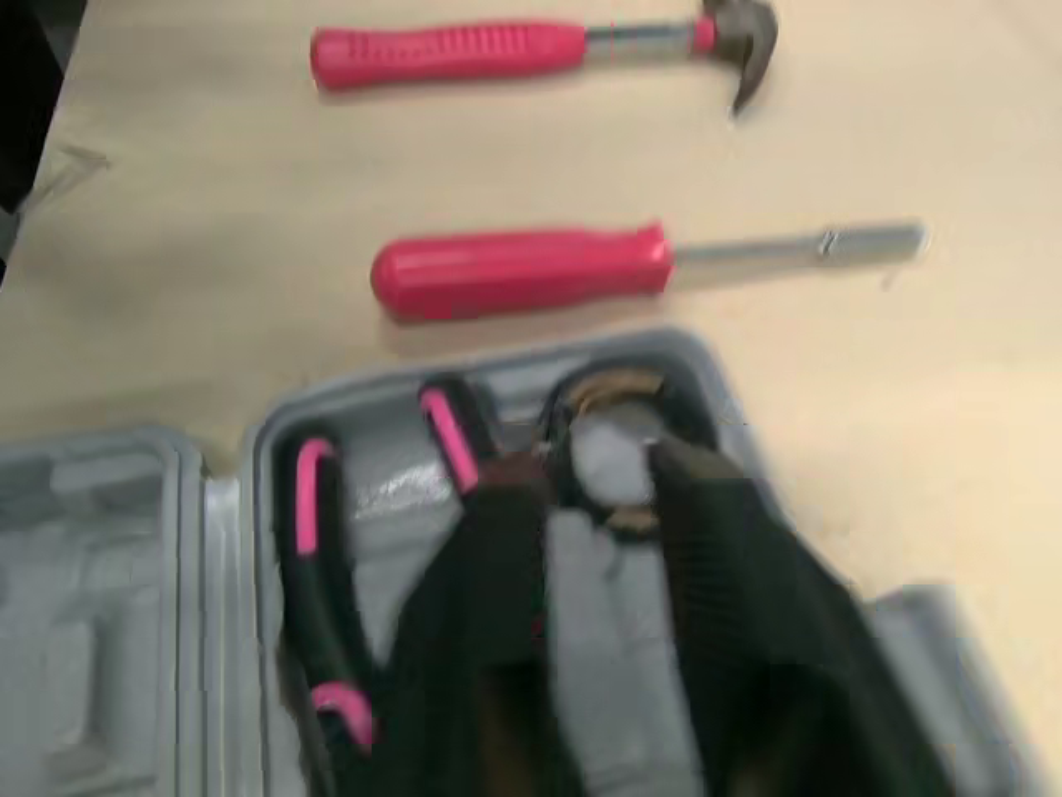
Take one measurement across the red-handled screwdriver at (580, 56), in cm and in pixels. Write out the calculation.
Physical span ≈ 18.3 cm
Endpoints: (311, 56), (769, 56)
Apparent span = 769 - 311 = 458 px
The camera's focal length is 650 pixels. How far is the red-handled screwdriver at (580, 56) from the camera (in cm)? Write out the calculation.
Depth = focal length · physical span / apparent span = 650 · 18.3 / 458 = 26.0 cm
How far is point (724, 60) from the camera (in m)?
0.275
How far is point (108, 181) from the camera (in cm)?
23.7
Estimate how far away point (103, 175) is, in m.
0.238
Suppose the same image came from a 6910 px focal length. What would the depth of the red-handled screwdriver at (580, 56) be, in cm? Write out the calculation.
Depth = focal length · physical span / apparent span = 6910 · 18.3 / 458 = 276.1 cm
